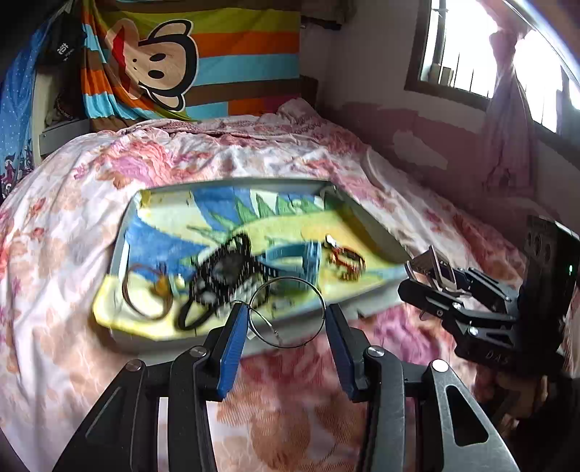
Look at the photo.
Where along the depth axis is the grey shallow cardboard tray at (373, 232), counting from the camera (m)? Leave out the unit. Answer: 0.334
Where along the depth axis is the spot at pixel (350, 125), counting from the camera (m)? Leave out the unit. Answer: 1.304
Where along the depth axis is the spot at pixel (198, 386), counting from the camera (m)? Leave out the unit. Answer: 0.060
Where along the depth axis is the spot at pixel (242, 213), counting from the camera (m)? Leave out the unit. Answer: 0.334
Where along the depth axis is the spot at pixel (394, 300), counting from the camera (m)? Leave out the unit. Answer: 0.252
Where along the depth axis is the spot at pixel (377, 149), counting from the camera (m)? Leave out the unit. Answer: 1.143
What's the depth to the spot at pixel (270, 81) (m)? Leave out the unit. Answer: 1.214
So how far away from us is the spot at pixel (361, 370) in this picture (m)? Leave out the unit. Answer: 0.070
